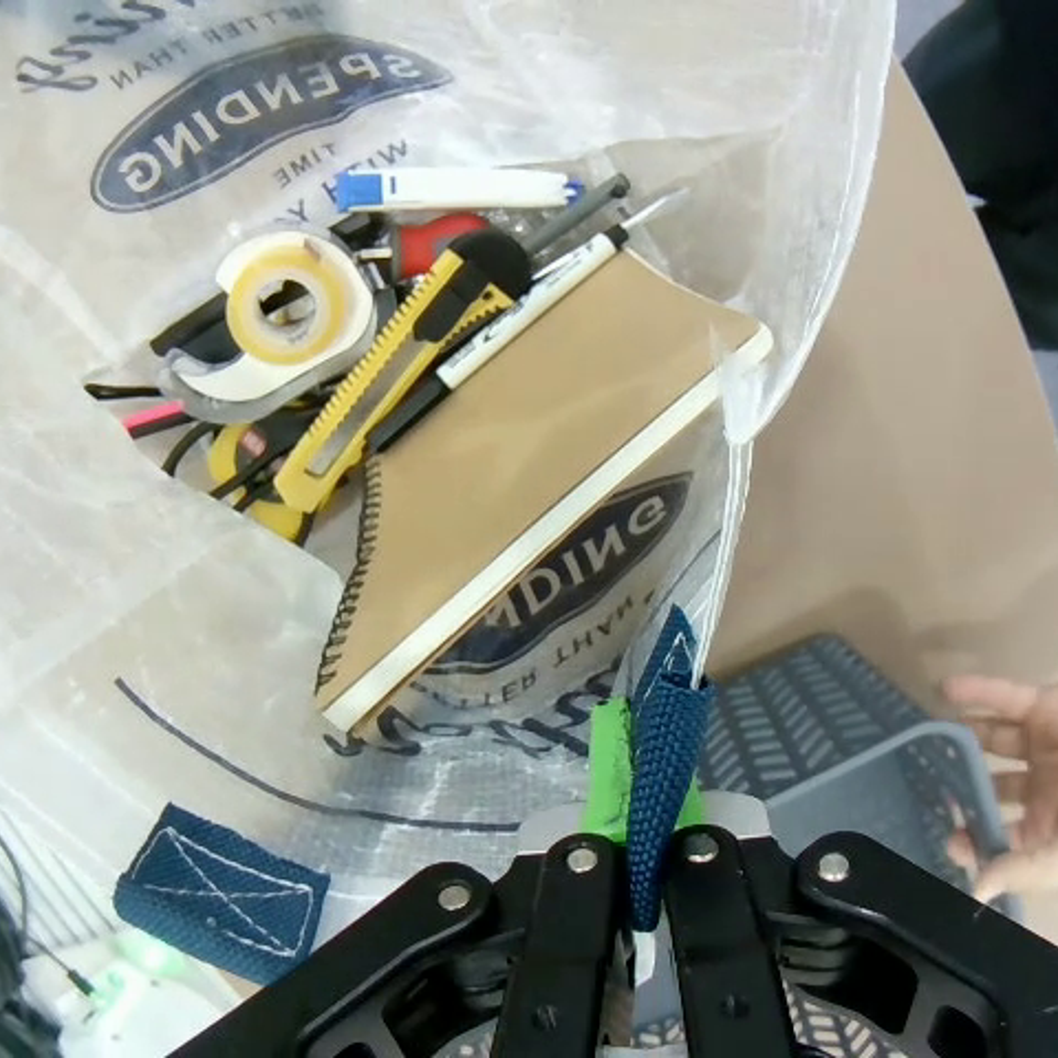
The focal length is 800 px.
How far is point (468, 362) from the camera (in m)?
0.218
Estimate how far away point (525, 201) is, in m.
0.212
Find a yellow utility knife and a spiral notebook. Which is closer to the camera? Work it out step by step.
Yellow utility knife: at (479, 276), depth ≈ 20.9 cm
Spiral notebook: at (494, 479), depth ≈ 16.7 cm
Depths: 16.7 < 20.9
Closer to the camera: spiral notebook
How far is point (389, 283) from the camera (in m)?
0.218
